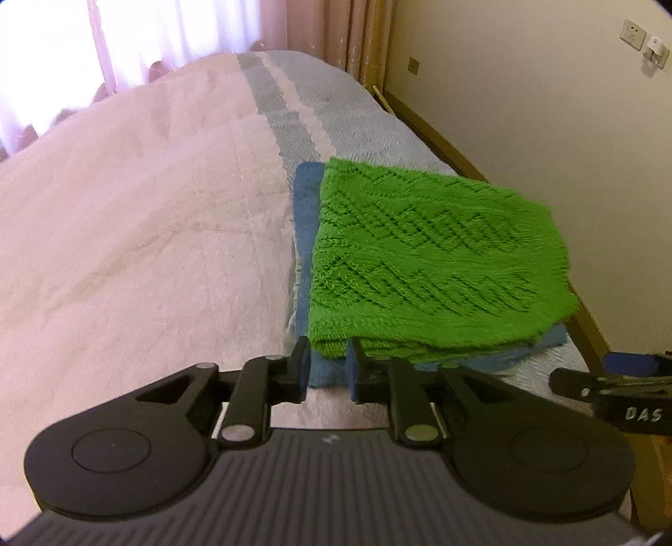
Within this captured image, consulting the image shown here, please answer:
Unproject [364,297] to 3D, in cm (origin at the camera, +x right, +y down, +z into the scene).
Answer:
(2.3, 2.0, 22.7)

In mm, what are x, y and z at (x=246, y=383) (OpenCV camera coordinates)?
(-25, 33, 87)

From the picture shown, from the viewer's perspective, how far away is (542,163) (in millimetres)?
953

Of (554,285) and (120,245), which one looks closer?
(554,285)

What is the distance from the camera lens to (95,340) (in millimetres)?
322

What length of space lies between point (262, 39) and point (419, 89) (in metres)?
0.788

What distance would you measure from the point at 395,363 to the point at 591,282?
1.289 metres

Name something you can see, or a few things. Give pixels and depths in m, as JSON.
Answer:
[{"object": "cream wall", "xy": [546, 105], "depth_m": 0.811}, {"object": "folded blue garment", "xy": [306, 209], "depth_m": 0.318}, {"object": "pink blanket", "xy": [125, 234], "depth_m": 0.408}, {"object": "folded green knit sweater", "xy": [428, 261], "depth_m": 0.257}]

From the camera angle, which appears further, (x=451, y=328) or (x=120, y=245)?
(x=120, y=245)

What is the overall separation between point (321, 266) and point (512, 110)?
1177 millimetres

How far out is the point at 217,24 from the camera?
0.962m

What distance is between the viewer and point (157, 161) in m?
0.487

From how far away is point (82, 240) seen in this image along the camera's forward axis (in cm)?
40.2

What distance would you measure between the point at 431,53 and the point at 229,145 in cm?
119.1

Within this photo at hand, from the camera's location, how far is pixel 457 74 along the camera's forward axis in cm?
108.6

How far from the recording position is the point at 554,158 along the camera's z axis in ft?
2.930

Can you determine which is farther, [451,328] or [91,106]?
[91,106]

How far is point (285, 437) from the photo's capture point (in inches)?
2.42
